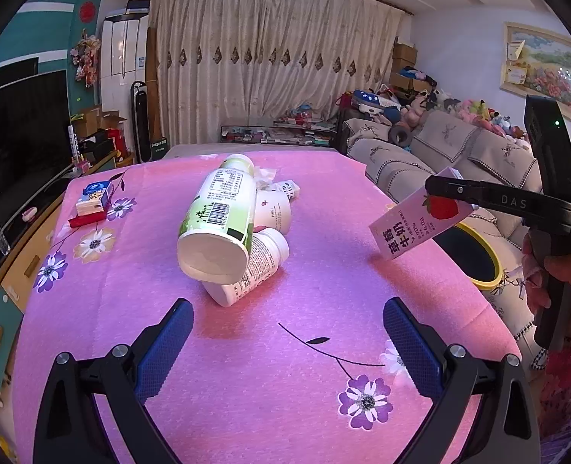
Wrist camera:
Between the paper cup at (274, 211) and the green-label drink bottle at (219, 211), the lens is nearest to the green-label drink bottle.
Between the blue-and-white box at (96, 198) and point (229, 109), the lens is nearest to the blue-and-white box at (96, 198).
Between point (285, 215) and point (294, 133), the lens is nearest to point (285, 215).
Between point (219, 146) and point (439, 286), the lens is nearest to point (439, 286).
